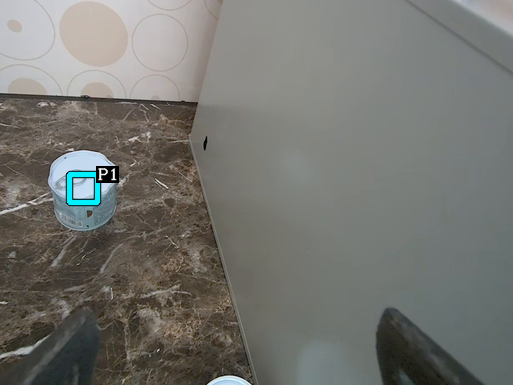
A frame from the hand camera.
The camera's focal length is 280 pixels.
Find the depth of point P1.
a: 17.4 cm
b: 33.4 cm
b

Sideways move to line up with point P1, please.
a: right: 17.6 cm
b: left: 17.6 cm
b

